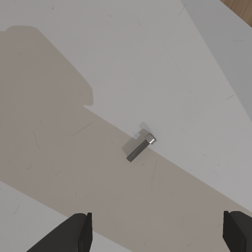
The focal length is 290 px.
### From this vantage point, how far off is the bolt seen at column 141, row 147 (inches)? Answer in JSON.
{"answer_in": 9.6}

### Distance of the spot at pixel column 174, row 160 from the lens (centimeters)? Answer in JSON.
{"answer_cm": 24.8}

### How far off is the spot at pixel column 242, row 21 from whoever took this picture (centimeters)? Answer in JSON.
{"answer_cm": 23.0}

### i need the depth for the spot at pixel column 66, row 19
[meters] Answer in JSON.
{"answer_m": 0.249}

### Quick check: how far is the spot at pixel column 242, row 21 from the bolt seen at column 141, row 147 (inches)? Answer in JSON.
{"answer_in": 5.2}

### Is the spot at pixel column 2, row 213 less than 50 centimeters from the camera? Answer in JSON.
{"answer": true}

